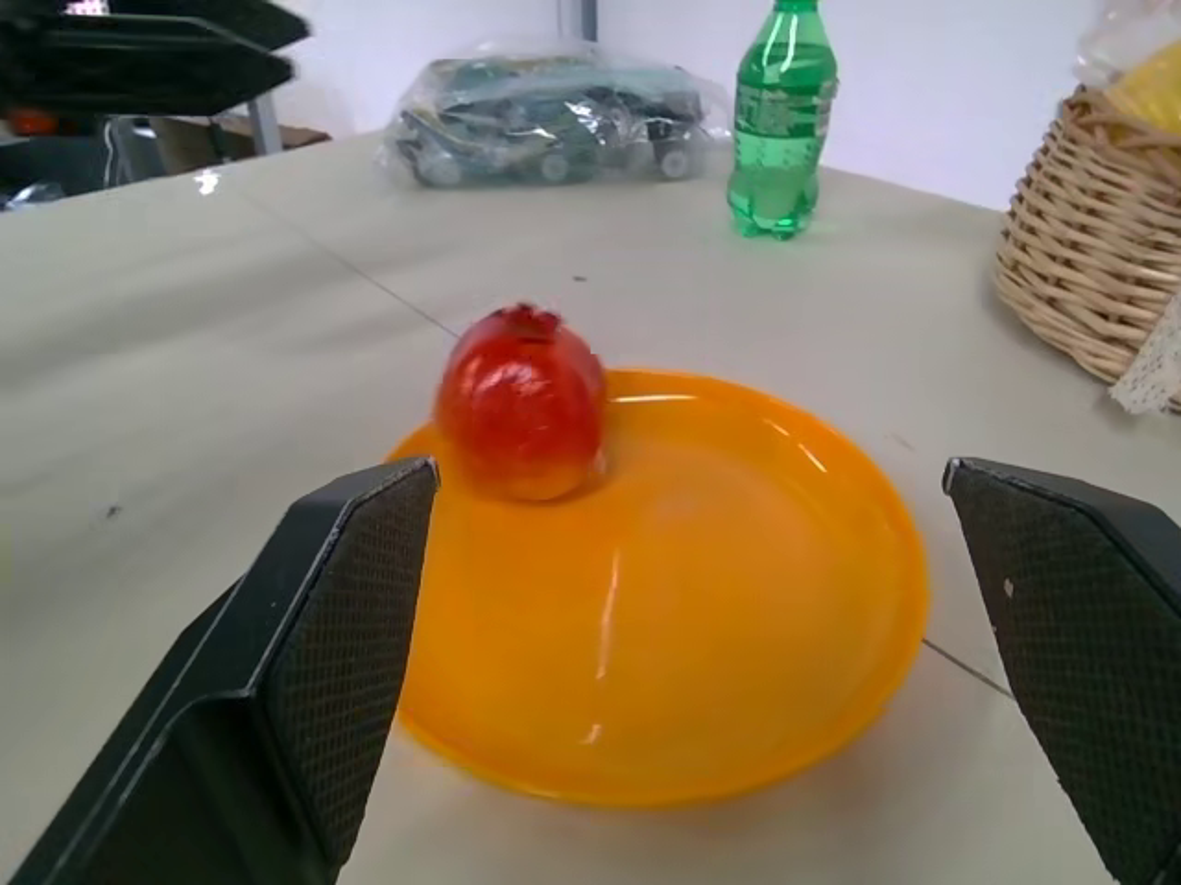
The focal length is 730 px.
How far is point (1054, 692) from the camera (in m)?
0.078
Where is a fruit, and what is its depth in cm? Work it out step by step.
Position in the image: (523, 391)
Endpoints: (516, 498), (522, 304)
Size in the image = √((522 - 516)² + (498 - 304)²) = 194 px
Physical size ≈ 7.8 cm
Distance = focal length · physical size / size in the image = 730 · 7.8 / 194 = 29.4 cm
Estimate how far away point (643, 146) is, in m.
0.627
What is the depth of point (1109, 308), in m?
0.338
